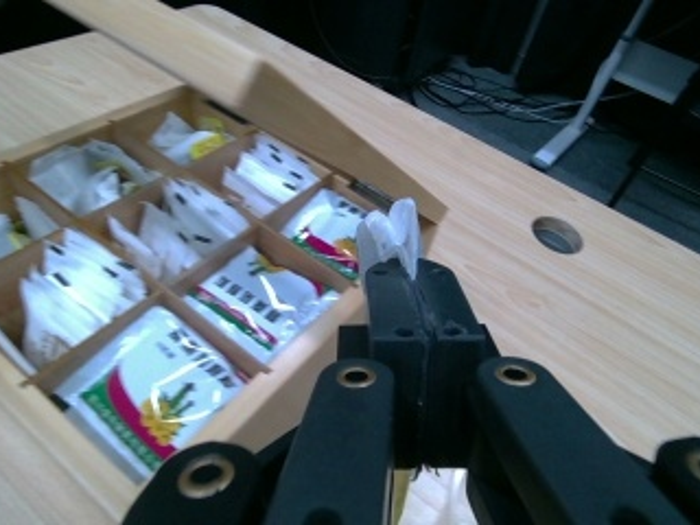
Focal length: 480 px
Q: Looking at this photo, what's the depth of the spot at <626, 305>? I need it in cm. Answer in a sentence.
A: The spot at <626, 305> appears at a camera distance of 38.8 cm.
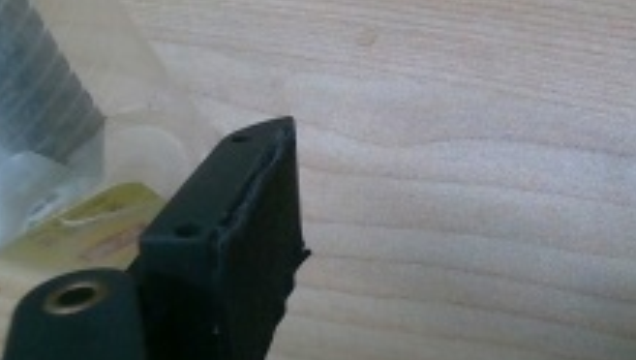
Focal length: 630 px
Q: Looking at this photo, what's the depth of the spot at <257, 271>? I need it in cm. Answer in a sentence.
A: The spot at <257, 271> appears at a camera distance of 8.2 cm.
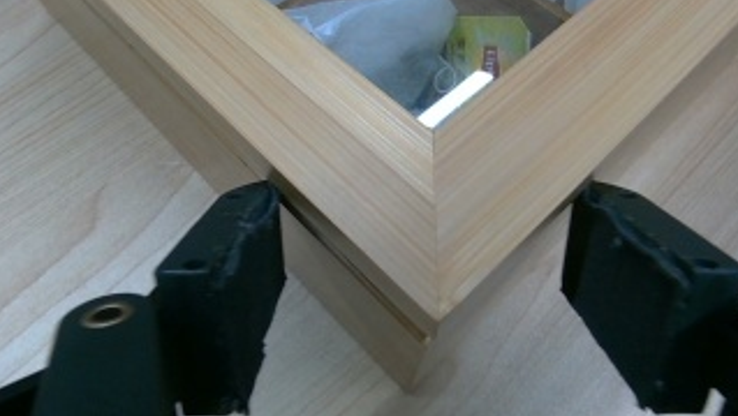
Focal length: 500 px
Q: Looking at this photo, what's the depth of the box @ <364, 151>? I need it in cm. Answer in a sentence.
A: The box @ <364, 151> appears at a camera distance of 10.0 cm.
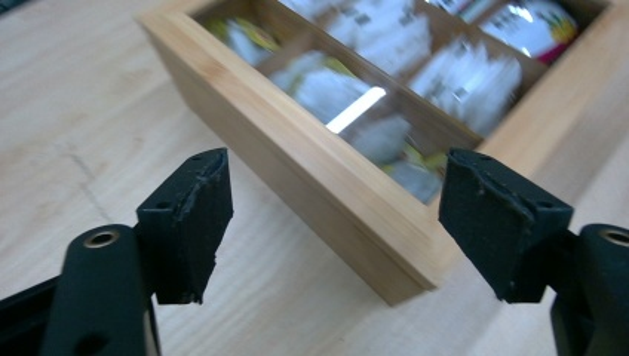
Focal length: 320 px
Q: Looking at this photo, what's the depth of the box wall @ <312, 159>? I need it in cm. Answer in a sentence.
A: The box wall @ <312, 159> appears at a camera distance of 15.5 cm.
